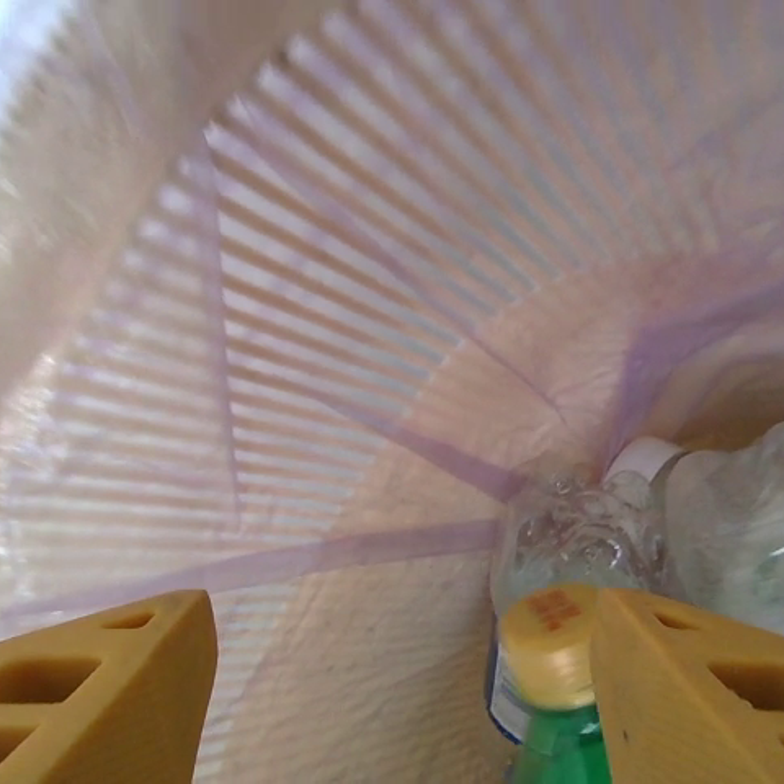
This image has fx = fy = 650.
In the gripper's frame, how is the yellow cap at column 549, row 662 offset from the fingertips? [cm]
right: 3.4 centimeters, then down: 5.2 centimeters, then forward: 3.7 centimeters
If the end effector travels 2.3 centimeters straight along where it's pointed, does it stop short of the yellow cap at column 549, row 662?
yes
